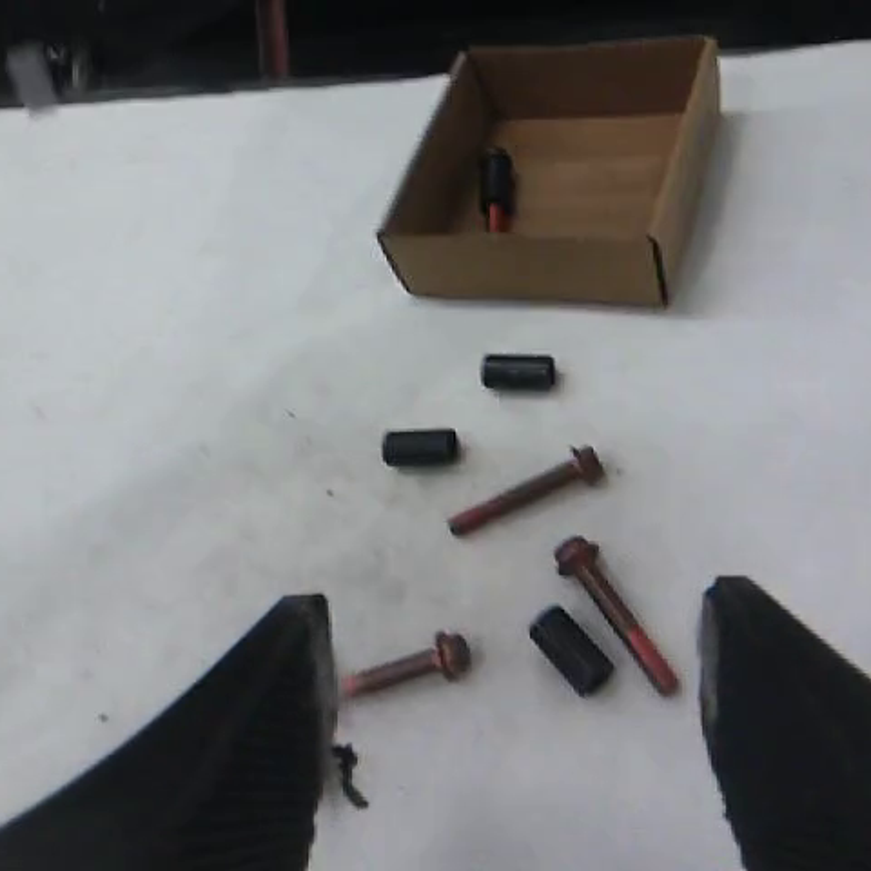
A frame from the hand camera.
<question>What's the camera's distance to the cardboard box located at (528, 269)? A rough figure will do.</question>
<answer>Approximately 45 centimeters.</answer>
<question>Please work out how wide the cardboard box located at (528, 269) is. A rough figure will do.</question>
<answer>Somewhere near 16 centimeters.</answer>
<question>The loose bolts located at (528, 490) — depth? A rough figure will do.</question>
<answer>Its depth is about 40 centimeters.</answer>
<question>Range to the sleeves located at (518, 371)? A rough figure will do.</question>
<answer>42 centimeters, roughly.</answer>
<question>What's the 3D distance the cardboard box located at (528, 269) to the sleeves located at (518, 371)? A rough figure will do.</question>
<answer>Around 6 centimeters, point to point.</answer>
